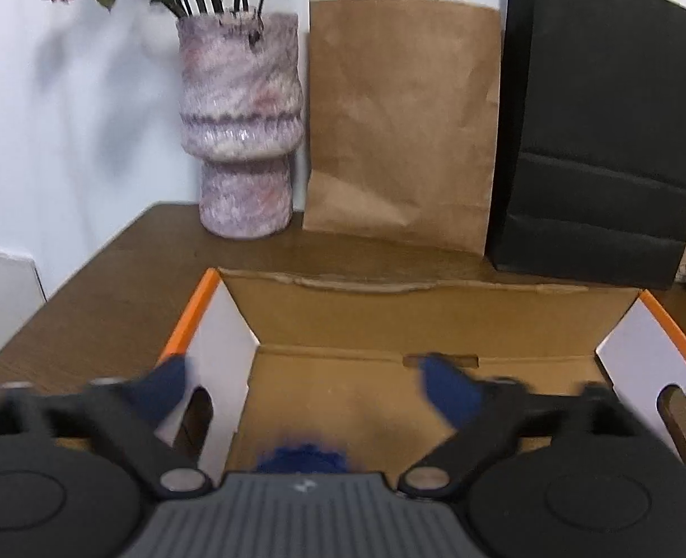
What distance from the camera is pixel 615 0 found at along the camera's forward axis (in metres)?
0.276

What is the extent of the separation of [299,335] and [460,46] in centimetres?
32.3

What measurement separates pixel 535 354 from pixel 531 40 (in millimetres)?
281

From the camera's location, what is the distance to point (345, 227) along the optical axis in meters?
0.473

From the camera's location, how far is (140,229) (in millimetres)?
468

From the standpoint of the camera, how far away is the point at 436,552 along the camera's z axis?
0.152 ft

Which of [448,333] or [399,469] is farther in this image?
[448,333]

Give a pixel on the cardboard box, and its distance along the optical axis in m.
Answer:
[421,313], 0.289 m

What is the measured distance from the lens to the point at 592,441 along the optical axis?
66mm

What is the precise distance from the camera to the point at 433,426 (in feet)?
0.854

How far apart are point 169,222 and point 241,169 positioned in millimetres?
140

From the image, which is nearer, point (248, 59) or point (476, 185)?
point (248, 59)

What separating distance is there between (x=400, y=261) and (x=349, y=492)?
1.270 feet

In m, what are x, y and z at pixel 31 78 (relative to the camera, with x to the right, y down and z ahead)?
(-0.497, -0.319, 0.476)

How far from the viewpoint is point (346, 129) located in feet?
1.431

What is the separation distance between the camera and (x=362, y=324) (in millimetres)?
295

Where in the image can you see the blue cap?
[299,459]

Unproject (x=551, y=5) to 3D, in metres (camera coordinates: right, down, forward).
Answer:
(0.203, -0.249, 0.295)

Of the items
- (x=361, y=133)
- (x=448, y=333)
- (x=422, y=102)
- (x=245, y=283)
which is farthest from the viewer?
(x=361, y=133)
